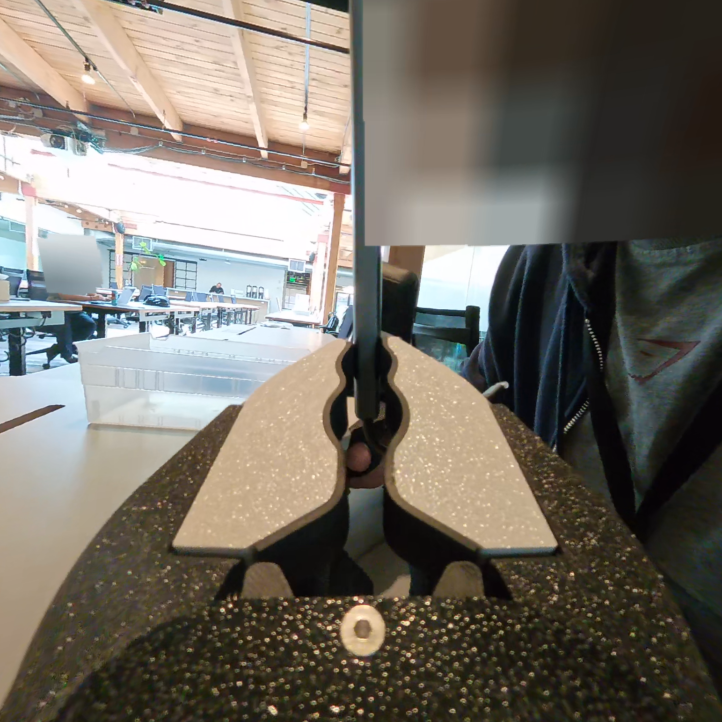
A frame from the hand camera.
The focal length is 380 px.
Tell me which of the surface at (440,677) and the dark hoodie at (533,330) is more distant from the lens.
the dark hoodie at (533,330)

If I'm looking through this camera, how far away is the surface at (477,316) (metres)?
1.137 meters

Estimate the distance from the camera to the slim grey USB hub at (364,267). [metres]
0.115 meters

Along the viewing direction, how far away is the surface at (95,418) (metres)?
0.481 meters

